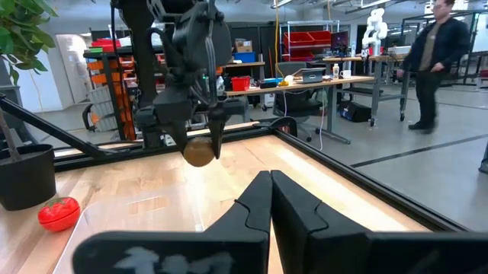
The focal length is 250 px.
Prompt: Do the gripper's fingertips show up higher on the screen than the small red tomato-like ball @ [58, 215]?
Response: Yes.

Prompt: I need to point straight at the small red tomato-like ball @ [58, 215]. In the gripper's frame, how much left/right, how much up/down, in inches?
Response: In the gripper's frame, pointing the fingers straight at the small red tomato-like ball @ [58, 215] calls for a shift of 12 in left and 8 in down.

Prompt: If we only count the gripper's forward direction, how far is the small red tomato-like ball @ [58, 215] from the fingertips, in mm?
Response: The small red tomato-like ball @ [58, 215] is 216 mm ahead.

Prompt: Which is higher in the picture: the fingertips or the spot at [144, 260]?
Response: The fingertips are higher in the picture.

